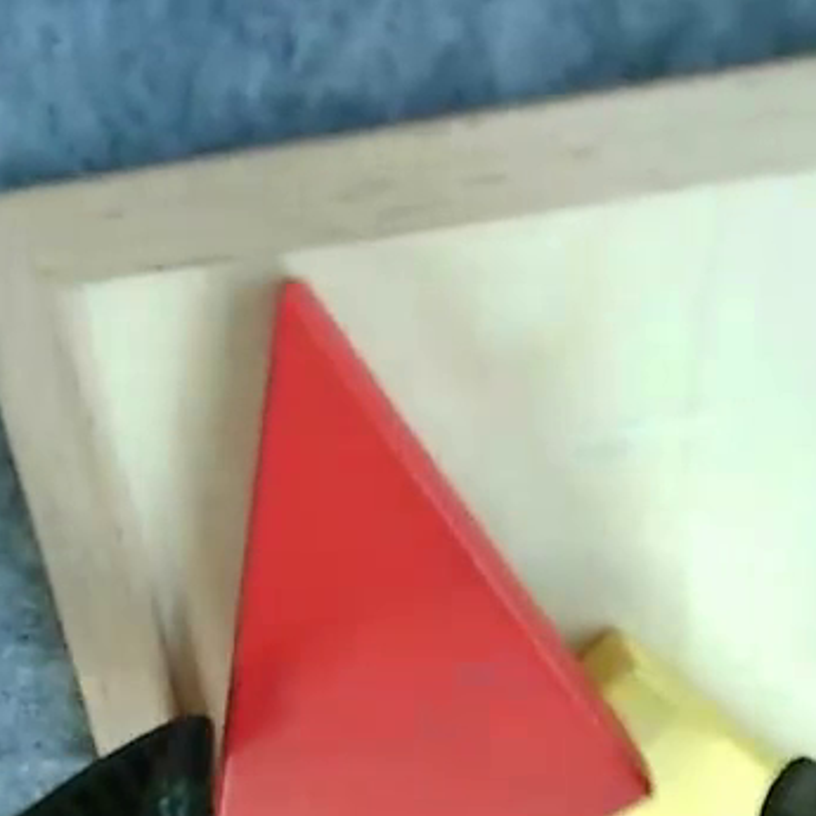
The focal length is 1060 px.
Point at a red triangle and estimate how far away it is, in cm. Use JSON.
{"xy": [422, 739], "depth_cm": 11.7}
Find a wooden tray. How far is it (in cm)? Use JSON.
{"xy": [691, 325], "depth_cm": 11.3}
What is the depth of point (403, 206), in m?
0.103
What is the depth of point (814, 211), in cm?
10.7
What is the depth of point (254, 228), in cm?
10.4
